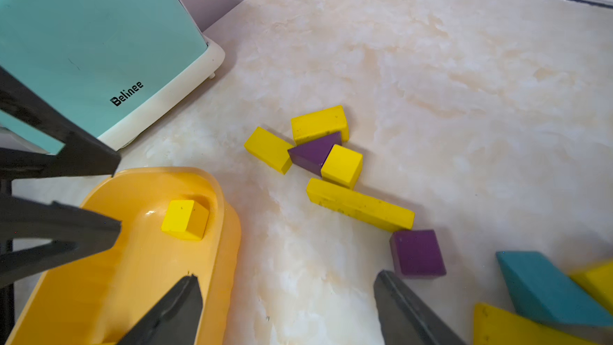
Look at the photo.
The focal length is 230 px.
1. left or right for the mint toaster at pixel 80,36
Left, that's it.
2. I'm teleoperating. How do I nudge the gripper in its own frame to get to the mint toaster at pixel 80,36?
You'd move 231 mm to the left, 81 mm up and 222 mm forward.
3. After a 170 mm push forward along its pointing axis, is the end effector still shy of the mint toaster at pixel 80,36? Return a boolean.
True
